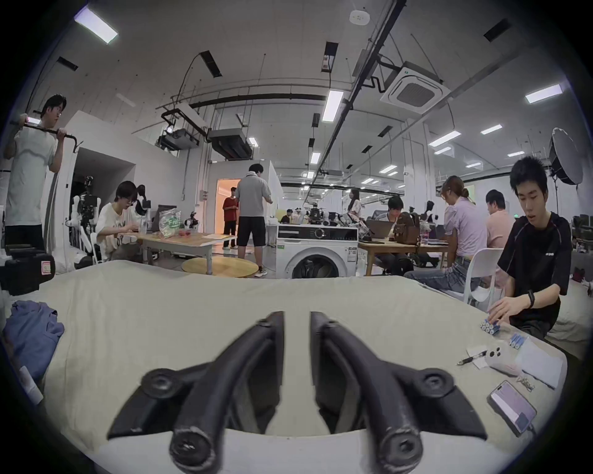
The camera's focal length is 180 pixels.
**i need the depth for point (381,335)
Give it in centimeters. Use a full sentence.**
From the viewpoint of this photo, point (381,335) is 39.3cm away.

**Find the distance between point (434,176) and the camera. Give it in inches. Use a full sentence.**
The estimated depth of point (434,176) from the camera is 194.6in.

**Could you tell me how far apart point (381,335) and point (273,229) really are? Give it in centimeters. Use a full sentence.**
Going straight from point (381,335) to point (273,229) covers 575.3cm.

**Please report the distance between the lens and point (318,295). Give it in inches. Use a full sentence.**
Relative to the camera, point (318,295) sits at a depth of 27.8in.

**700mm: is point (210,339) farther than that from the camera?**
nope

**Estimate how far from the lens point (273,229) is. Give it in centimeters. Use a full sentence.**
From the lens, point (273,229) is about 602.5cm away.

